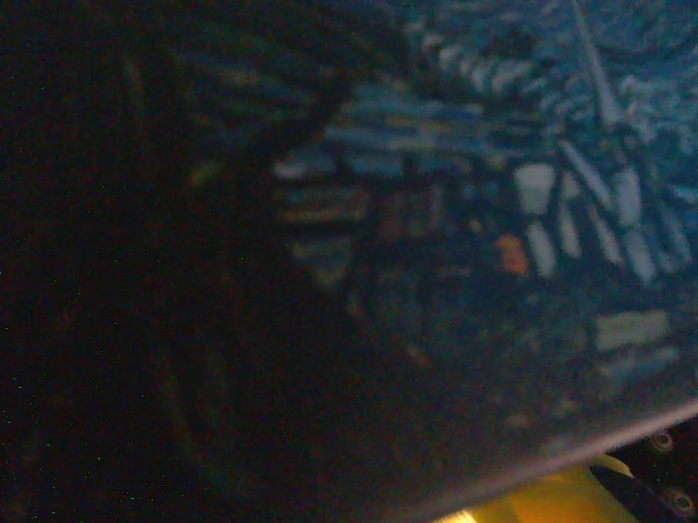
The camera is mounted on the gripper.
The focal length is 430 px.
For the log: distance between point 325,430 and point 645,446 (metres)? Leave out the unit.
0.10
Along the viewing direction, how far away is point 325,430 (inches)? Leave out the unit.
2
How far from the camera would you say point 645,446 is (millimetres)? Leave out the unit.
101
